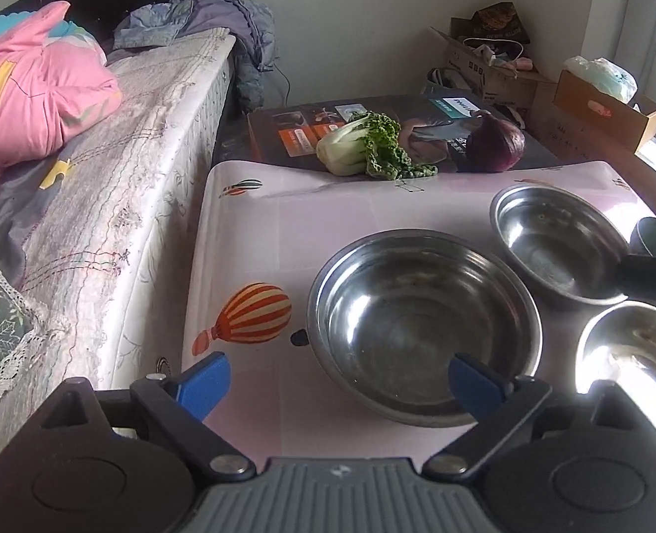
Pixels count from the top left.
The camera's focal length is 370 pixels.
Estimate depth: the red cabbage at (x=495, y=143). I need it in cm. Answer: 49.2 cm
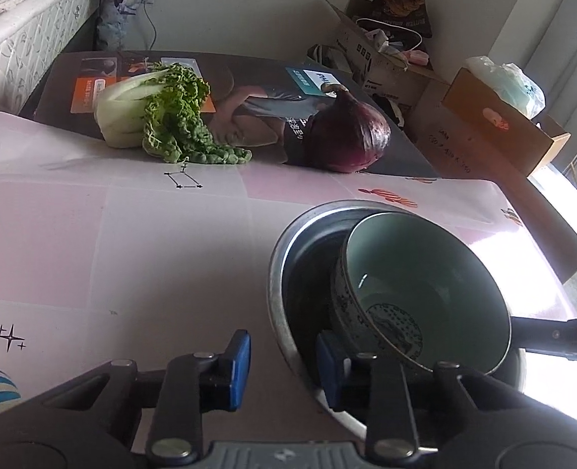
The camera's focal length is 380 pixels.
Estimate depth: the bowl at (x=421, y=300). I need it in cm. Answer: 22.1 cm
